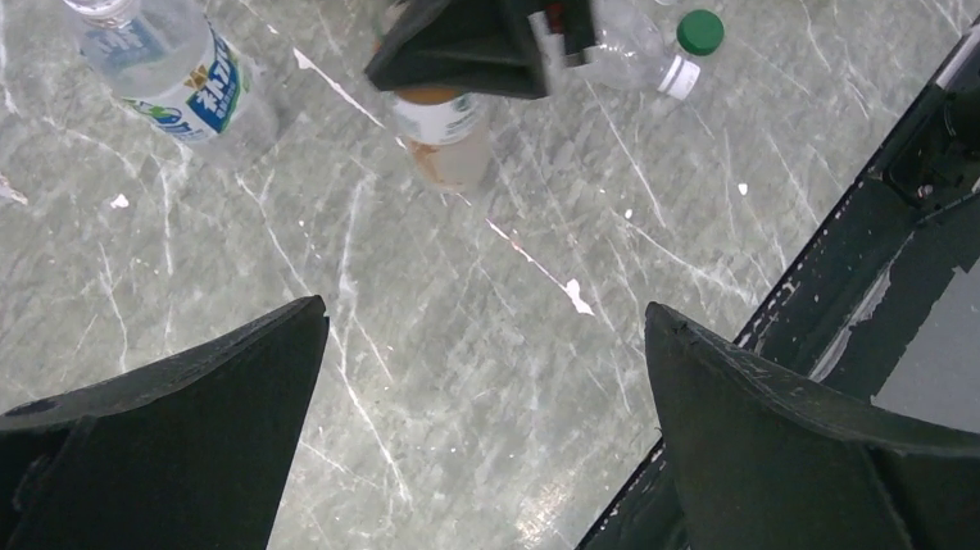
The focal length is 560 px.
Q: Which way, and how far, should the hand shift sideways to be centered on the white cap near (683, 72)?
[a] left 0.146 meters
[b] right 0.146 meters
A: b
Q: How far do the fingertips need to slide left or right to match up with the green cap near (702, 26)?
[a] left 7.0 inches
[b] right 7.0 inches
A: b
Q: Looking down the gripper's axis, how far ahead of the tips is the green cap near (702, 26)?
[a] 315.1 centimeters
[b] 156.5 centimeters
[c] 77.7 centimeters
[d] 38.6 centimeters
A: d
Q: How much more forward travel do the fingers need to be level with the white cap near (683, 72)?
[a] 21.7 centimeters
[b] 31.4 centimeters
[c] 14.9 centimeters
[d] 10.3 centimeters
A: b
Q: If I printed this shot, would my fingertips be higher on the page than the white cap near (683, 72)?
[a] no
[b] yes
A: a
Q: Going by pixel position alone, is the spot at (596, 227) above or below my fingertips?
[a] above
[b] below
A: a
